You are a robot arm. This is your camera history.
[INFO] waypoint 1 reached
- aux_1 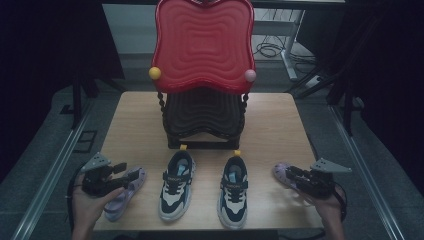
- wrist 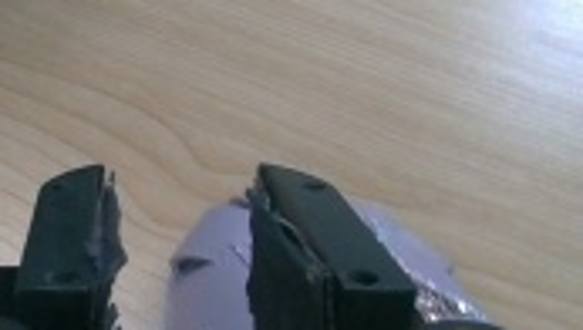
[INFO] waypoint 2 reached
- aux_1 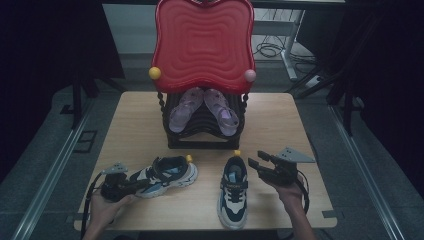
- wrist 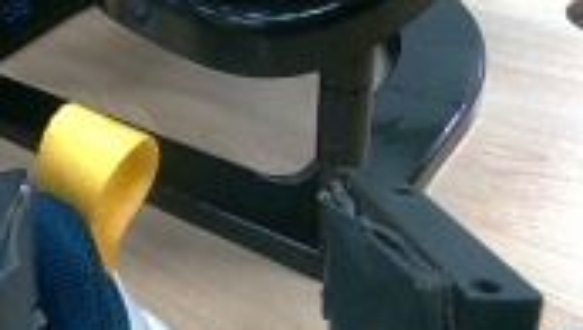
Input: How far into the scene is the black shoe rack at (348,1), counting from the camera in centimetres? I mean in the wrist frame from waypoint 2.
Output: Its depth is about 20.5 centimetres.
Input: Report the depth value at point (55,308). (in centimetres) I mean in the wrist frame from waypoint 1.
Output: 7.0 centimetres or so.
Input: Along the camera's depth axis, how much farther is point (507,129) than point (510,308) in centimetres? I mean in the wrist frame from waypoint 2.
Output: 26.2 centimetres.
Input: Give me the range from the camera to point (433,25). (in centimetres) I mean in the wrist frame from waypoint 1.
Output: 28.3 centimetres, roughly.
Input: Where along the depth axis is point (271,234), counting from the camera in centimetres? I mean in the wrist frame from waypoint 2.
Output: It's roughly 26.9 centimetres from the lens.
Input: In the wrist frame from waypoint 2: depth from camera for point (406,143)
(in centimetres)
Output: Around 30.9 centimetres.
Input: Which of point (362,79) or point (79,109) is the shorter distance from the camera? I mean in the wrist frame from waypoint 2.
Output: Should be point (79,109).
